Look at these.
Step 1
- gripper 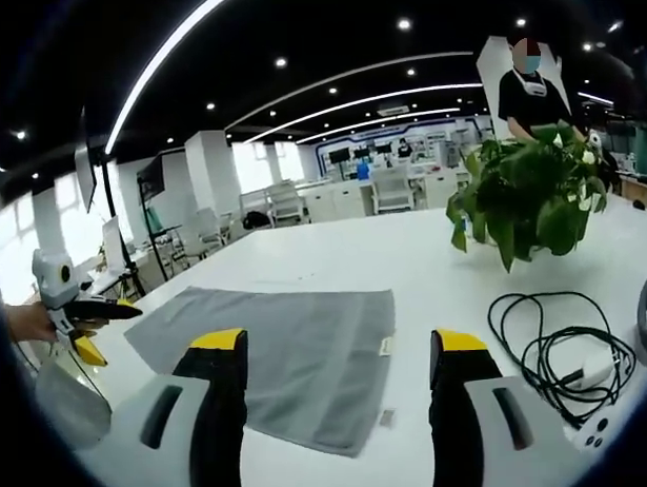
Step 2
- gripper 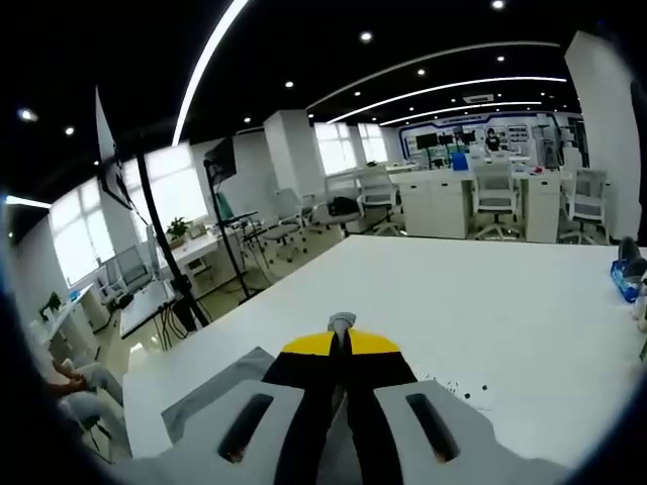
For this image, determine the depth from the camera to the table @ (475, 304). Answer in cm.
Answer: 40.3 cm
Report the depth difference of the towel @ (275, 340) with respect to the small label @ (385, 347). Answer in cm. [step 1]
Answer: 7.2 cm
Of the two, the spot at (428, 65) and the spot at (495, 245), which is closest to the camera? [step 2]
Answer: the spot at (495, 245)
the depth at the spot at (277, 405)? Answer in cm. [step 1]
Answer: 24.1 cm
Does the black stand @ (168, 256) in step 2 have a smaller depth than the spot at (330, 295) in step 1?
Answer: no
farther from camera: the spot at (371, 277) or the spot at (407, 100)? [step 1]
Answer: the spot at (407, 100)
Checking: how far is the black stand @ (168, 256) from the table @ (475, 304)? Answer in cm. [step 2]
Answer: 98.1 cm
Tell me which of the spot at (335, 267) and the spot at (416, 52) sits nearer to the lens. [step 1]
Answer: the spot at (335, 267)
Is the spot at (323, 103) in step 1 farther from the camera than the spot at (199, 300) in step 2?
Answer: yes
